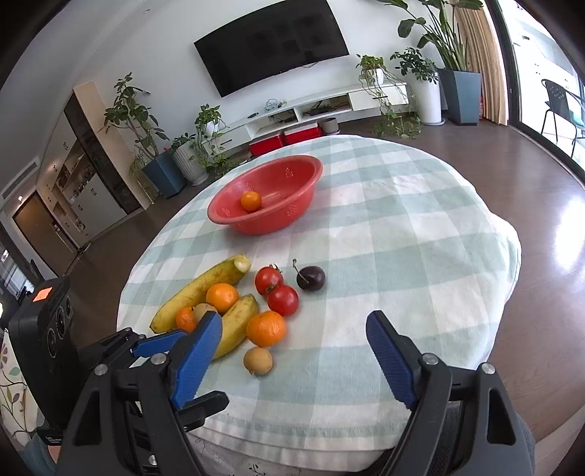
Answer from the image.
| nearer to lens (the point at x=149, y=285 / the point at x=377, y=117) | the point at x=149, y=285 |
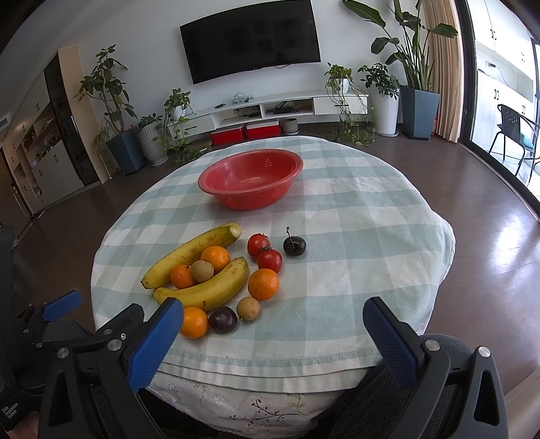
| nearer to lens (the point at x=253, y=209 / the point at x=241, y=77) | the point at x=253, y=209 |
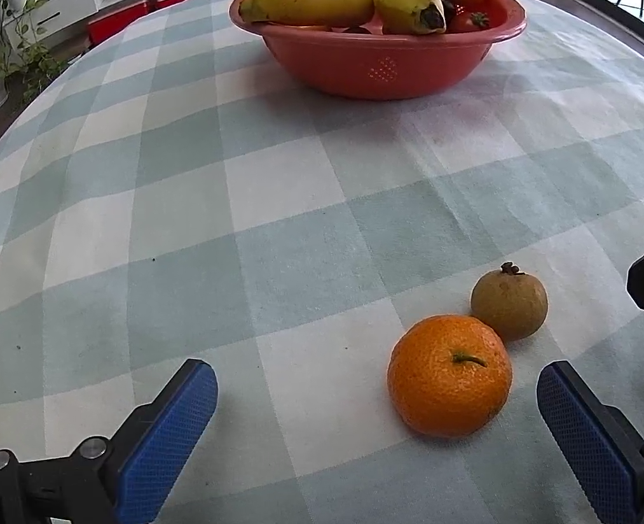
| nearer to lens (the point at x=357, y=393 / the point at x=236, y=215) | the point at x=357, y=393 |
